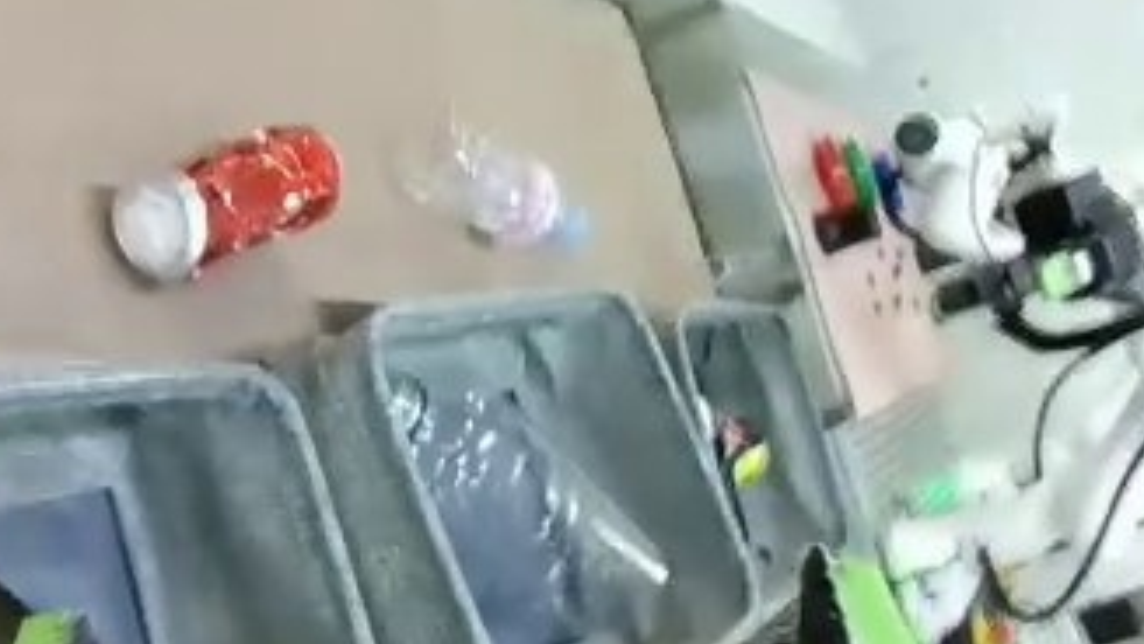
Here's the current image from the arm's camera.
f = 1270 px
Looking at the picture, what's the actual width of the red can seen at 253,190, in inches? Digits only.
1.8

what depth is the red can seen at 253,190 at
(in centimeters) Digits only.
57.8

